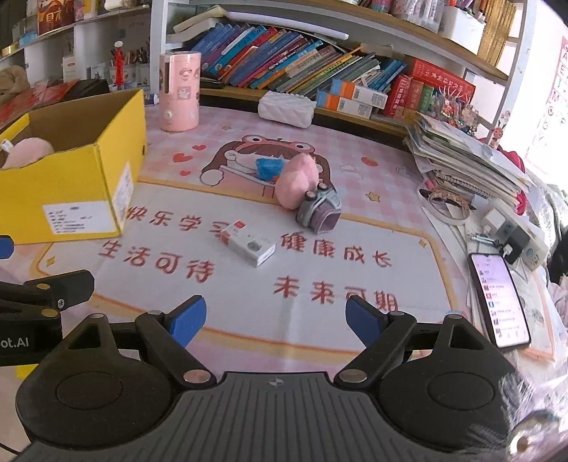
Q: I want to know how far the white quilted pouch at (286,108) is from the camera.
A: I'd estimate 0.526 meters.
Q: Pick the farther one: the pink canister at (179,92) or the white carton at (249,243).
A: My answer is the pink canister.
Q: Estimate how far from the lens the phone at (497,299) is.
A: The camera is 0.251 meters from the phone at (497,299).
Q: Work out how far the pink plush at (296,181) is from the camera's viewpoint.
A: Its depth is about 0.305 meters.
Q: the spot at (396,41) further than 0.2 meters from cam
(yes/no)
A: Yes
